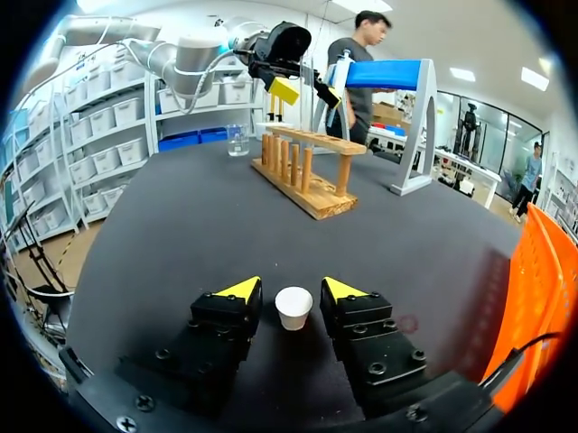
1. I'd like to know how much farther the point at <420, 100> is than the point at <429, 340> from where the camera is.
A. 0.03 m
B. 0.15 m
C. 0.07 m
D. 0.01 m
B. 0.15 m
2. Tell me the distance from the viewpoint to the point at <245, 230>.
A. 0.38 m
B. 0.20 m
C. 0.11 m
B. 0.20 m
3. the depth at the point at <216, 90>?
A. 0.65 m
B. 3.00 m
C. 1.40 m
C. 1.40 m
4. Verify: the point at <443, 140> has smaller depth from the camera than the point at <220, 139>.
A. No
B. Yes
A. No
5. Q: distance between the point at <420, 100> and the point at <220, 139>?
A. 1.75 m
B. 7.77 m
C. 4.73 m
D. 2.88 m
A. 1.75 m
